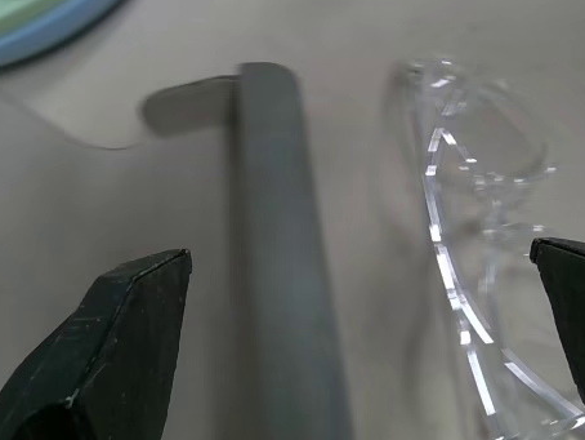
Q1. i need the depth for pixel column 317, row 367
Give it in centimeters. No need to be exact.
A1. 12 centimeters, roughly.

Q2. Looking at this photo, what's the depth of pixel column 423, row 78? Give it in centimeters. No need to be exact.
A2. Close to 18 centimeters.

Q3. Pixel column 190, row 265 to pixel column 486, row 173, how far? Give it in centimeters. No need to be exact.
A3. 10 centimeters

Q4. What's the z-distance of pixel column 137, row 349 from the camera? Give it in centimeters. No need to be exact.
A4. Looks like 7 centimeters.

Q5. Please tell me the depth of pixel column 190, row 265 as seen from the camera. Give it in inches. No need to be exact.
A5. Maybe 4 inches.

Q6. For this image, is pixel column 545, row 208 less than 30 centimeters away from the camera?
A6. Yes

